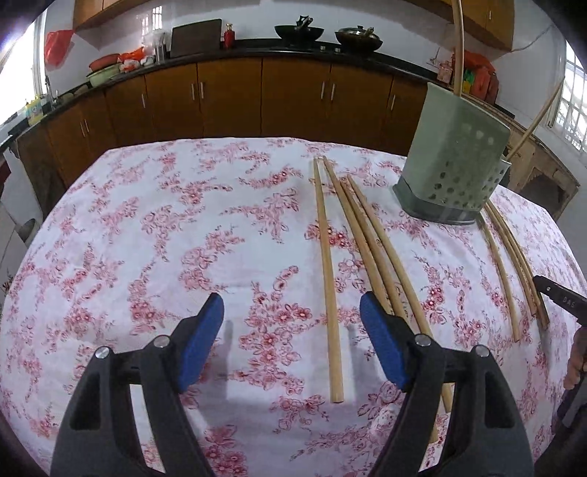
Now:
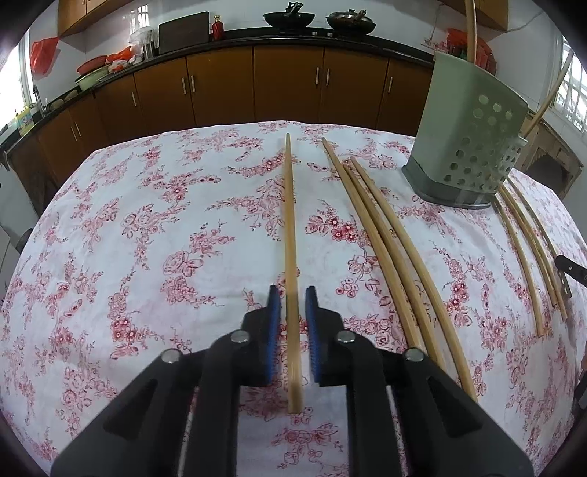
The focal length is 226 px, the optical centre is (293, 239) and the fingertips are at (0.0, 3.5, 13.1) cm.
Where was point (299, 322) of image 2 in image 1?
[295, 309]
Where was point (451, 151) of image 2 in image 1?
[435, 173]
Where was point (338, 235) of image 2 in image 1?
[331, 241]
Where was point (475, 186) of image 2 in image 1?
[458, 204]
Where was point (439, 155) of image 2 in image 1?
[425, 176]
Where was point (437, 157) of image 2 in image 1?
[423, 178]
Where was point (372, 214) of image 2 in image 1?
[362, 225]
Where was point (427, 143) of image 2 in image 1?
[414, 165]
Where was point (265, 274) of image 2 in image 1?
[269, 269]
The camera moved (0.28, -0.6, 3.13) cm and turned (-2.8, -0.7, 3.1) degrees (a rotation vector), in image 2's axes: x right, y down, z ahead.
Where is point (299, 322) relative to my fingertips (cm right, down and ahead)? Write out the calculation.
Match in image 1: (295, 309)
Lens distortion: small
Corrected for the turn = (295, 309) rotated by (2.8, 0.7, -3.1) degrees = (301, 297)
Disparity in y = 297 - 322 = -25 px
Pixels from centre = 297 - 239 = 58 px
Depth = (focal length × move down - pixels from centre × move ahead) / disparity = (226 × (-0.6) - 58 × 3.13) / (-25) = (-135.6 - 181.54) / (-25) = -317.14 / (-25) = 12.7 cm
Right of the camera ≈ 0.4 cm
Down from the camera ≈ 4.9 cm
Offset = (right, down, depth) - fingertips = (0.4, 4.9, 12.7) - (0.0, 3.5, 13.1) = (0.4, 1.4, -0.4) cm
Between the fingers? maybe
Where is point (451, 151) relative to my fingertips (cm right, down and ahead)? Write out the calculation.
Match in image 1: (435, 173)
Lens distortion: too large to triangulate
Depth by eye ≈ 15.2 cm
Right of the camera ≈ 14.0 cm
Down from the camera ≈ -7.8 cm
Offset = (right, down, depth) - fingertips = (14.0, -7.8, 15.2) - (0.0, 3.5, 13.1) = (14.0, -11.3, 2.1) cm
Between the fingers? no
